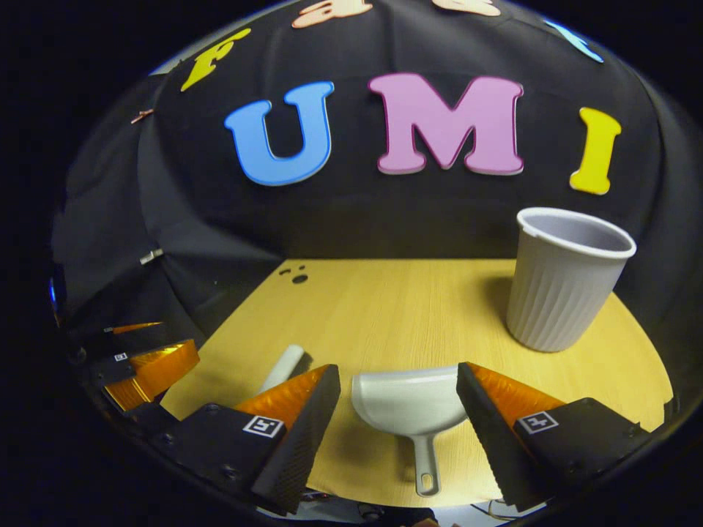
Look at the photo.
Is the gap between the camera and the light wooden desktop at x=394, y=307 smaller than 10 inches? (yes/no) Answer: No
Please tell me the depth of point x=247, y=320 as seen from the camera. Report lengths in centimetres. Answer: 51.1 centimetres
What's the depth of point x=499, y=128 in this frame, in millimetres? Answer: 281 millimetres
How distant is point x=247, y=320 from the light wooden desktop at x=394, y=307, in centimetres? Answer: 34.7 centimetres
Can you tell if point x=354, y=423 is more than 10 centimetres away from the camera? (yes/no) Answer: Yes
